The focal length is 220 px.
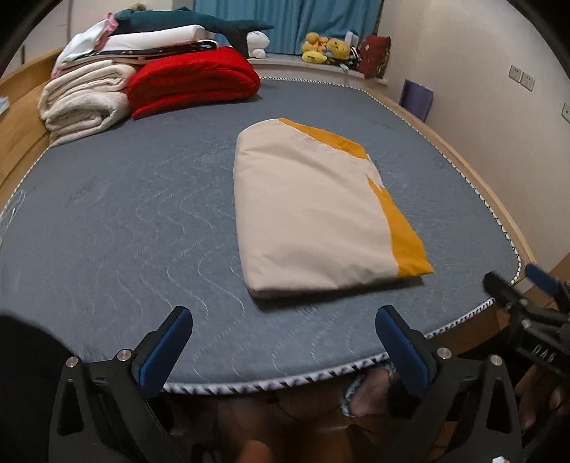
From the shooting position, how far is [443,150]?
2.410ft

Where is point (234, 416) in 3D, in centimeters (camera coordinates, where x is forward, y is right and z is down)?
(45.6, -13.5, 47.8)

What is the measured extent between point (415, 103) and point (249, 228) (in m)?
1.485

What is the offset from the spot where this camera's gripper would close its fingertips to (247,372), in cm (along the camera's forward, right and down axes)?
(11.1, -4.5, 12.9)

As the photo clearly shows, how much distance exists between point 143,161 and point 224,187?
287mm

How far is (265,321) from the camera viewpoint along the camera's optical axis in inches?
11.31

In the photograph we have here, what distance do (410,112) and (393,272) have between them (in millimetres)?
1393

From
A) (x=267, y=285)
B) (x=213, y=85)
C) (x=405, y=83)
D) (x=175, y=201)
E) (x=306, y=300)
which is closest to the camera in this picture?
(x=267, y=285)

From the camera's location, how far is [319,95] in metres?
0.960

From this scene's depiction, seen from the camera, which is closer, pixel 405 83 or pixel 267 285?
pixel 267 285

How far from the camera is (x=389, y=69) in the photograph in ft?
3.490

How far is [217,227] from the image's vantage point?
379 mm

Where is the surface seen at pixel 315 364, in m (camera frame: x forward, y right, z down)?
(0.256, 0.042, 0.160)

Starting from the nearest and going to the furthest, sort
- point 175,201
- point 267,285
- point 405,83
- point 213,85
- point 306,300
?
1. point 267,285
2. point 306,300
3. point 175,201
4. point 213,85
5. point 405,83

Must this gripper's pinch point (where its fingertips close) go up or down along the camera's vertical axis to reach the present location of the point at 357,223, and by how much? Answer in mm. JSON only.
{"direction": "up", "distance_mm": 63}

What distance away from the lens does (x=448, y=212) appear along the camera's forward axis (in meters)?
0.488

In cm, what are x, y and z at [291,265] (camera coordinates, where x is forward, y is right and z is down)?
(26.5, 0.9, 2.8)

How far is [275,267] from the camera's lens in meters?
0.260

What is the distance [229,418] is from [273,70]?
5.521 feet

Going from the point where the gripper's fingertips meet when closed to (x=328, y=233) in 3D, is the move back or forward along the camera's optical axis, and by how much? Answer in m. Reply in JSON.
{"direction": "forward", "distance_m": 0.159}

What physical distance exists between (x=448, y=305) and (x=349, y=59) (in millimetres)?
1623

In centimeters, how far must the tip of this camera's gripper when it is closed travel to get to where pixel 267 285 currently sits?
12.2

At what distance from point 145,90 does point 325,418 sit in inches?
51.31

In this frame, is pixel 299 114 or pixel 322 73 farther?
pixel 322 73

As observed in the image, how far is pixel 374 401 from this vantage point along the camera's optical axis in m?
0.427

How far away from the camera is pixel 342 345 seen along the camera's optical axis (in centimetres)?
27.2

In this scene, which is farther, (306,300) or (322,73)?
(322,73)
